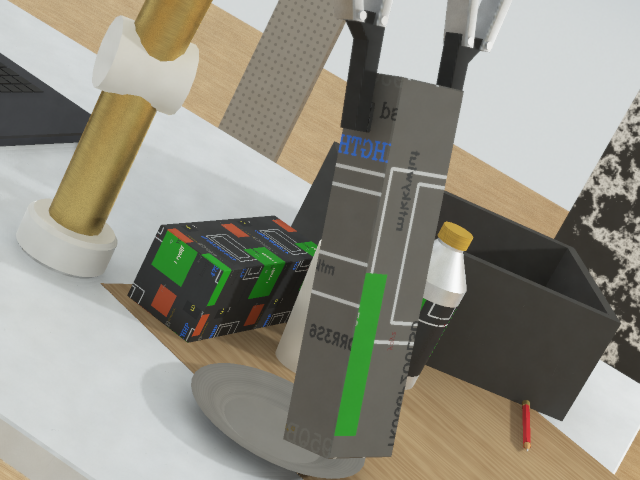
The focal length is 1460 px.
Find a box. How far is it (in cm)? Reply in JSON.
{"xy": [223, 275], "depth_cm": 121.6}
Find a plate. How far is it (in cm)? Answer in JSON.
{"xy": [260, 417], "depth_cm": 116.3}
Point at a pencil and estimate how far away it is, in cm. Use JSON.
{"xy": [526, 425], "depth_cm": 140.3}
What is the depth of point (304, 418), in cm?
74.8
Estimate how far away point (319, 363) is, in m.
0.744
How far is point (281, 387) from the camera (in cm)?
121.1
